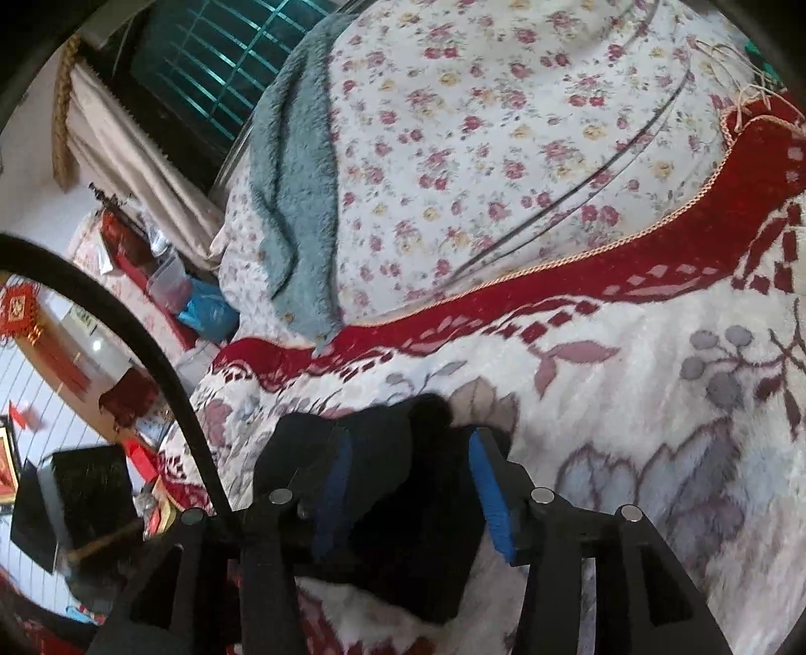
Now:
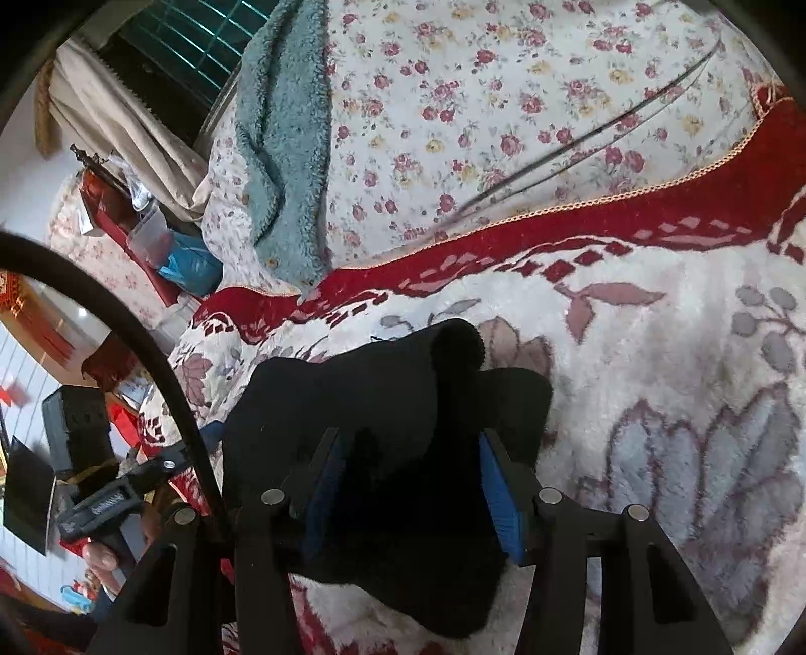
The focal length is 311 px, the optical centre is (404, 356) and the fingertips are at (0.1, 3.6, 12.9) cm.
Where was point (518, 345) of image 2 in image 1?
[493, 402]
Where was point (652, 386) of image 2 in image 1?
[598, 432]
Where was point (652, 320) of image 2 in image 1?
[604, 375]
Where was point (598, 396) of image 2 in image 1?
[551, 442]
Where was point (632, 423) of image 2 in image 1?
[578, 463]
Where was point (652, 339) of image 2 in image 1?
[602, 391]
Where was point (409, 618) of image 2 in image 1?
[404, 613]
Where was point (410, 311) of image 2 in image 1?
[411, 370]
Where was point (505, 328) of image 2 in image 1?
[484, 387]
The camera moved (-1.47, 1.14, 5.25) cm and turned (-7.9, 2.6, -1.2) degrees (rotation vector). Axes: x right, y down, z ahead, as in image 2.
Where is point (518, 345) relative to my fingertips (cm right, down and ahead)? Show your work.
In image 1: (493, 402)
Lens distortion: small
Without the rotation = (493, 402) rotated by (7.9, -2.6, 1.2) degrees = (476, 360)
Shift in x = 476 - 518 = -42 px
Pixels from centre = 476 - 404 = 72 px
Depth = (focal length * move right - pixels from centre * move ahead) / shift = (311 * (-1.47) - 72 * 5.25) / (-42) = (-457.17 - 378) / (-42) = -835.17 / (-42) = 19.9 cm
Right of the camera: about 7.6 cm
Down from the camera: about -0.7 cm
From the fingertips = (right, down, depth) - fingertips = (7.6, -0.7, 19.9) - (0.1, 3.6, 12.9) = (7.5, -4.3, 7.0) cm
Between the fingers? no
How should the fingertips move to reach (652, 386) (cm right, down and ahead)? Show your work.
In image 1: (598, 432)
Lens distortion: too large to triangulate
Depth by eye: about 12.3 cm
Right of the camera: about 12.9 cm
Down from the camera: about 1.6 cm
From the fingertips = (right, down, depth) - fingertips = (12.9, 1.6, 12.3) - (0.1, 3.6, 12.9) = (12.8, -2.0, -0.6) cm
Between the fingers? no
